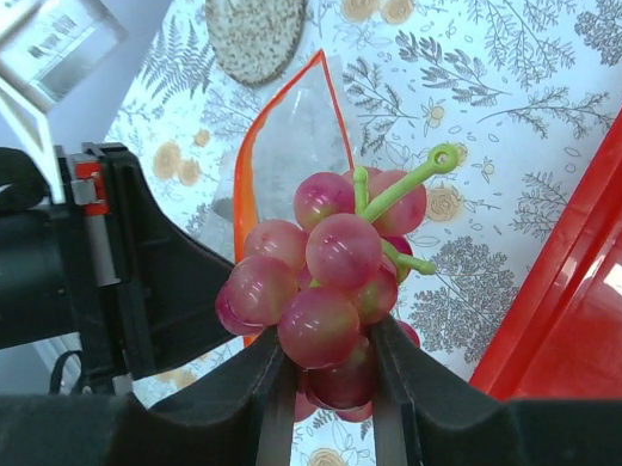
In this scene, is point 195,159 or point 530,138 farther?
point 195,159

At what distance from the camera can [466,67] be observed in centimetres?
36.5

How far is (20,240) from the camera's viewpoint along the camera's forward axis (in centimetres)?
18.3

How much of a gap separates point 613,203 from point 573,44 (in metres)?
0.128

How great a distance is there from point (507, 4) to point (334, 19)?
0.155 metres

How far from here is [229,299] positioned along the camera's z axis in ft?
0.408

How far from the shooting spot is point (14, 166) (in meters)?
0.176

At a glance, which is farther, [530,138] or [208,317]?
[530,138]

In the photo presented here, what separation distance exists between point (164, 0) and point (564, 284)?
56.1cm

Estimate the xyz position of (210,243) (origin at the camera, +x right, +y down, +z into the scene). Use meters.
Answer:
(-0.101, 0.011, 0.484)

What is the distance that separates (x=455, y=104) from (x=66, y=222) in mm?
294

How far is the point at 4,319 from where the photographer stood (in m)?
0.181

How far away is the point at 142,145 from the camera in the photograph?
1.851 feet

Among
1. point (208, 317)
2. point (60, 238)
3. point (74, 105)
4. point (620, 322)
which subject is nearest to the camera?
point (60, 238)

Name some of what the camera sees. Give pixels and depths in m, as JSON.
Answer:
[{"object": "purple grapes", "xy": [327, 281], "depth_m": 0.114}]

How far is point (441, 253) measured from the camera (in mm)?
354

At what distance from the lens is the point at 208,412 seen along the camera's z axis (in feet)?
0.226

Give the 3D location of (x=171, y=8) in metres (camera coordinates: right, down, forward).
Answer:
(-0.162, -0.261, 0.568)
